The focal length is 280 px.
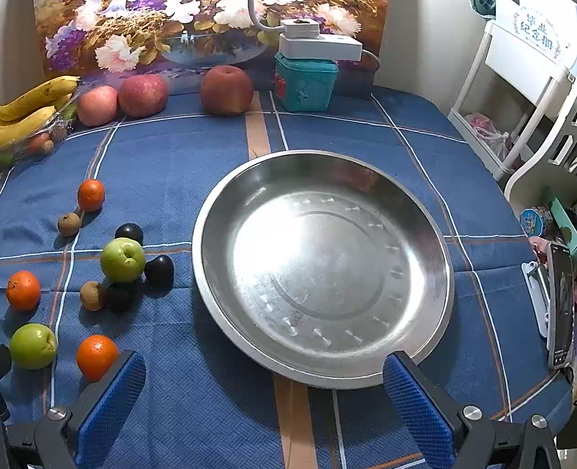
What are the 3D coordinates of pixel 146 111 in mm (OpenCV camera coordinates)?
(-203, -190, 351)

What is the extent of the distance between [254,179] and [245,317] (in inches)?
5.34

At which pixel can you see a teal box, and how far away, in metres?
(305, 86), 0.367 metres

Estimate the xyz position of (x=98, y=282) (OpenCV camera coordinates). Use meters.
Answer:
(-0.170, 0.038, 0.210)

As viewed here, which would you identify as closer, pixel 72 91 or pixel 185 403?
pixel 185 403

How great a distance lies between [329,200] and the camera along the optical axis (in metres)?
0.300

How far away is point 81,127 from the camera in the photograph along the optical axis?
34.3 cm

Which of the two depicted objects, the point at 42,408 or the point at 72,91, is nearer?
the point at 42,408

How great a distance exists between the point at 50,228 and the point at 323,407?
0.329 meters

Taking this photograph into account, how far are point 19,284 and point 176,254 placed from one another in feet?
0.527

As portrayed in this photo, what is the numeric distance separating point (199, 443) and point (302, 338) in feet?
0.375

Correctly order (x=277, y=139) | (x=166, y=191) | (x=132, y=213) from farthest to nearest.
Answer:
(x=277, y=139), (x=166, y=191), (x=132, y=213)

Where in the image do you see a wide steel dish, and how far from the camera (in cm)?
(322,268), 25.2 cm

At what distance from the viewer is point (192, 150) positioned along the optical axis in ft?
1.041

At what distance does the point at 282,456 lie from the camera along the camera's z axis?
6.06 inches

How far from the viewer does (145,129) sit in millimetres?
339

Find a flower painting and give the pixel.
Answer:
(209, 10)

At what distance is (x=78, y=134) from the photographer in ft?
1.086

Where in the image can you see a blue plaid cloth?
(181, 415)

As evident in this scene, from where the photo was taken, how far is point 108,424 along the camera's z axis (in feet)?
0.198

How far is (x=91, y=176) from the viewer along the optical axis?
28.1cm
